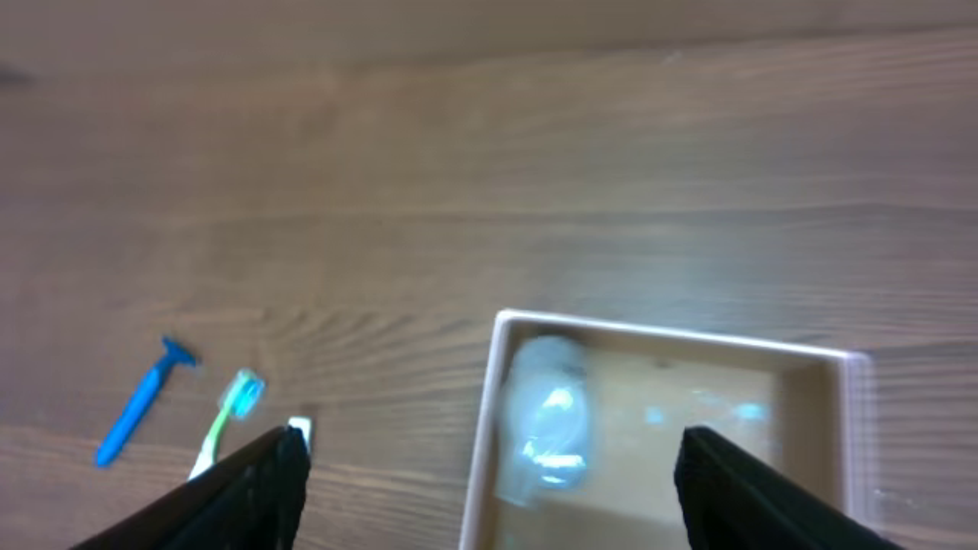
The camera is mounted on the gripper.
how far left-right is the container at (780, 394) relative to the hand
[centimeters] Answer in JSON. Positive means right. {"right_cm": 20.4}
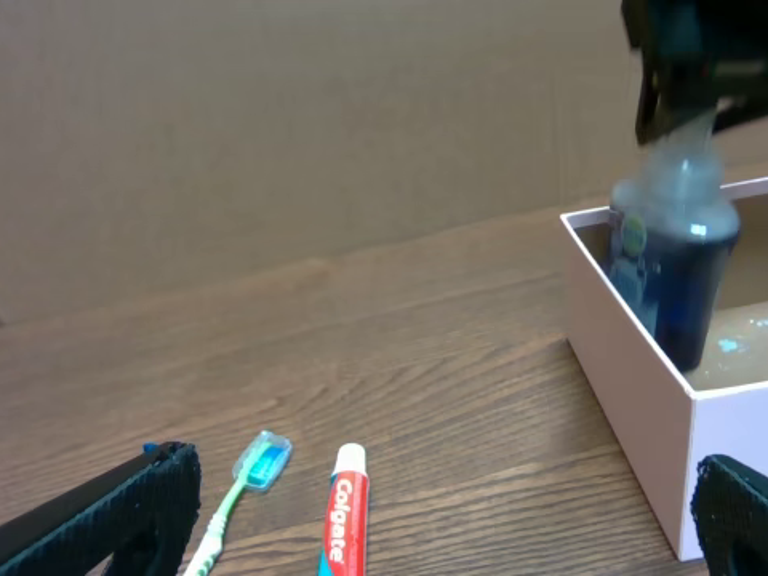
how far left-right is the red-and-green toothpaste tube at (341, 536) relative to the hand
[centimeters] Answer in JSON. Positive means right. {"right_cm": -5.3}
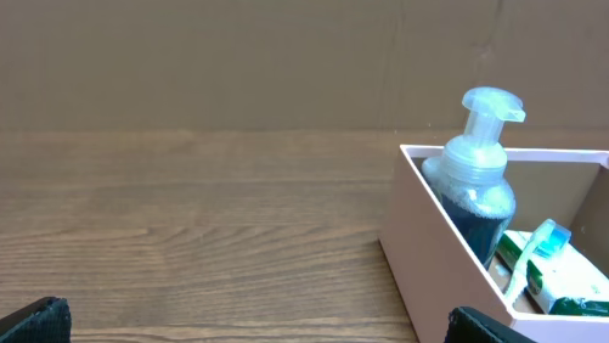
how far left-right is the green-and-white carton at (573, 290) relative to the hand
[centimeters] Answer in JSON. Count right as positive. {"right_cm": 23.9}
